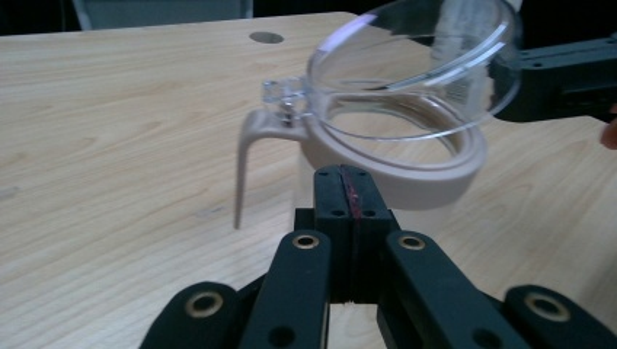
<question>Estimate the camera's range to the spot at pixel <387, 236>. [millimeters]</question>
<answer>I'd say 77 mm.</answer>
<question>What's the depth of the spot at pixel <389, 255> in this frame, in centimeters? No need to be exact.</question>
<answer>It's 7 cm away.</answer>
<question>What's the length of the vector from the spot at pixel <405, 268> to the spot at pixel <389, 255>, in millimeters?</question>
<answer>It comes to 8 mm.</answer>
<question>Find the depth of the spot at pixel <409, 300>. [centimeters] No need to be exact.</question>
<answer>The spot at pixel <409, 300> sits about 6 cm away.</answer>
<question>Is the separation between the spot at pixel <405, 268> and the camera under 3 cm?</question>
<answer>no</answer>
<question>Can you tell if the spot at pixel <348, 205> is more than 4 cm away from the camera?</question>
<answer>yes</answer>
